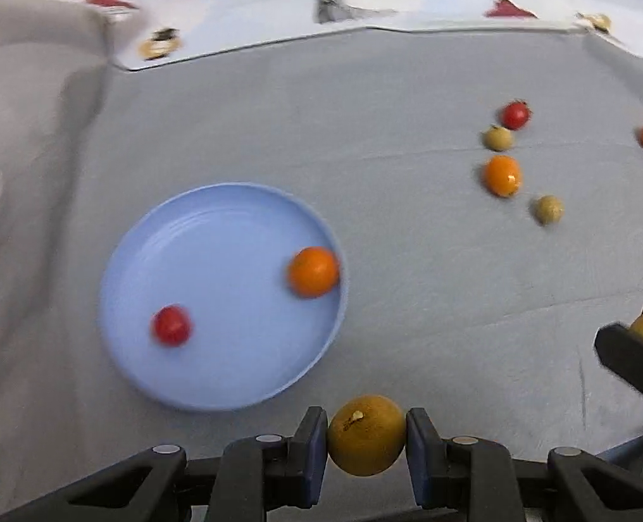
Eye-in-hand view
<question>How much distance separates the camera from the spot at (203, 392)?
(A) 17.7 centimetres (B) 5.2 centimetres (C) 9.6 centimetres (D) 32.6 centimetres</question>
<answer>D</answer>
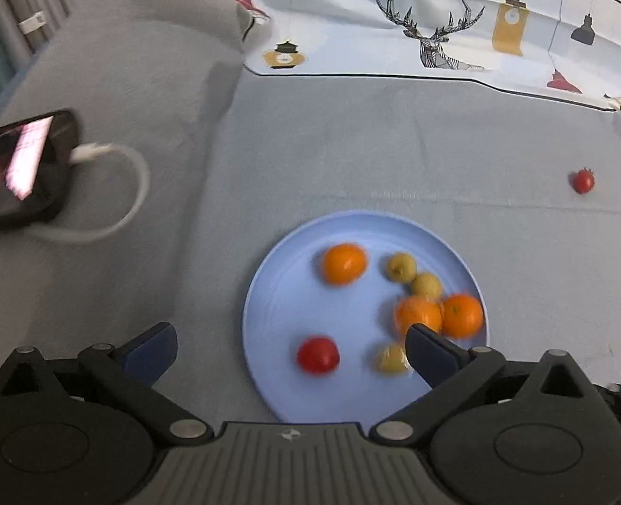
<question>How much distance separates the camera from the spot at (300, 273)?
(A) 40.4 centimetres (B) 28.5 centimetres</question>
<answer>B</answer>
